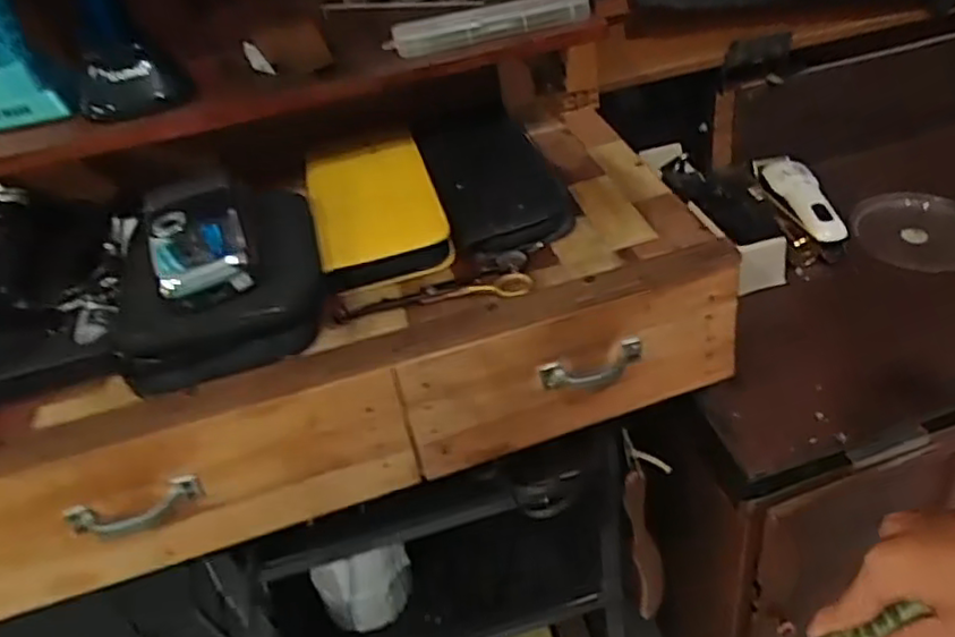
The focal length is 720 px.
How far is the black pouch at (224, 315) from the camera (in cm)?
48.6
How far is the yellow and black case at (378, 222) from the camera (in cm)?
57.8
